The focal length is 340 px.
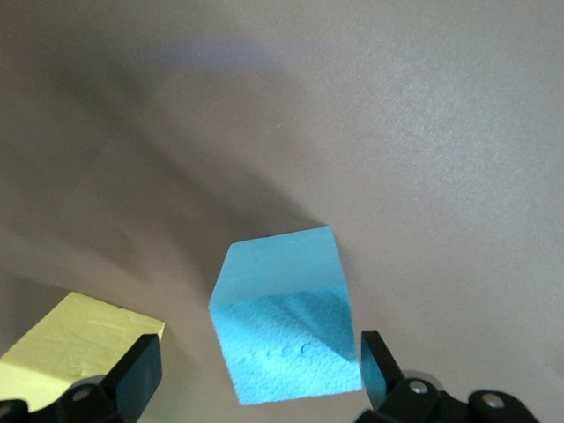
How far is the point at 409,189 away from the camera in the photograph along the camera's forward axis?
18.4cm

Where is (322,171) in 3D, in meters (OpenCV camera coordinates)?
(0.020, -0.022, 0.181)

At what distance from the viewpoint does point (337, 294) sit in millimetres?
137

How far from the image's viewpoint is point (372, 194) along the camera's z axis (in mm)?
185

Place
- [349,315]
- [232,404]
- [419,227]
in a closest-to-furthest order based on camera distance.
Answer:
[349,315] < [419,227] < [232,404]

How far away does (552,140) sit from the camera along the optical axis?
17.3cm

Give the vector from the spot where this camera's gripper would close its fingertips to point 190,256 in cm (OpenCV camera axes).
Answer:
(-4.4, -3.4, 3.6)

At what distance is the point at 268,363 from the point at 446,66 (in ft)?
0.530

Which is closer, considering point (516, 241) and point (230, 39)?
point (230, 39)

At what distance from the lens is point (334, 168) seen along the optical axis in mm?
181

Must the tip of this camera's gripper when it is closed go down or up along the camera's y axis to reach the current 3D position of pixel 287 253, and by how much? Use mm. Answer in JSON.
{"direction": "up", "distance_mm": 40}

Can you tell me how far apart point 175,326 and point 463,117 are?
0.206 metres

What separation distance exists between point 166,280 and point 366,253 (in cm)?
12.0

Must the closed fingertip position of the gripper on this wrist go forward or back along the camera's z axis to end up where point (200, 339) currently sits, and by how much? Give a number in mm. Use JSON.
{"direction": "forward", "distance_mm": 56}

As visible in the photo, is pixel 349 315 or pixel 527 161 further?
pixel 527 161

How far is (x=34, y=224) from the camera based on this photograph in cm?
19.5

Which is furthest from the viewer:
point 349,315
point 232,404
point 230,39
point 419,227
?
point 232,404

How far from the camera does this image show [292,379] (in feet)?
0.496

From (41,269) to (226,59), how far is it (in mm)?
166

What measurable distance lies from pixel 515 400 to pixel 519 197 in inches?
4.92

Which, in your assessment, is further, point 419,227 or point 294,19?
point 419,227

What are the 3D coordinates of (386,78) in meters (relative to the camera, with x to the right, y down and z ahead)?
(0.050, -0.065, 0.165)

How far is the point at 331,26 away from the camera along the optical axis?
15.8 cm

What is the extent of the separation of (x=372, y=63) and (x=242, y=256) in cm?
11.5

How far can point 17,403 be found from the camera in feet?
0.321

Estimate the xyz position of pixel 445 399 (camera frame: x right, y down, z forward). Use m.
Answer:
(0.049, 0.057, 0.103)

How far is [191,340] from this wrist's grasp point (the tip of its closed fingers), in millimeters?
79
